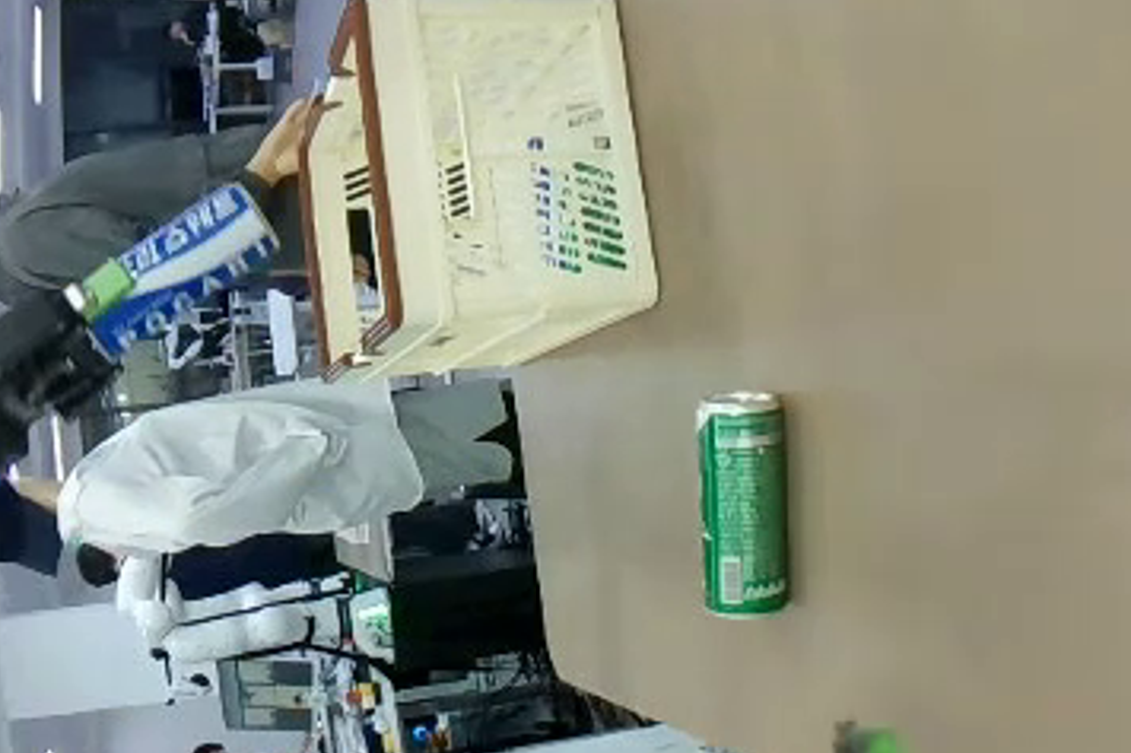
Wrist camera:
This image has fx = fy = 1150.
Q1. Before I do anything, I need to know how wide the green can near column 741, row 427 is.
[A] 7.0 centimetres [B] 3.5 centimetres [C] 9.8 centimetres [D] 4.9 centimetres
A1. D

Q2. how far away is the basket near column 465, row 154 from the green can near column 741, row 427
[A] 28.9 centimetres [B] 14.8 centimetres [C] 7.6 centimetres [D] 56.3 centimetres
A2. A

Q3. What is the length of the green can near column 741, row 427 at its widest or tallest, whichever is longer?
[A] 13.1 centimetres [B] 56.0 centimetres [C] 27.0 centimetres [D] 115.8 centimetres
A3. A

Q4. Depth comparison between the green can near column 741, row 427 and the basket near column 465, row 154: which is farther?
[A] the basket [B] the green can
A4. A

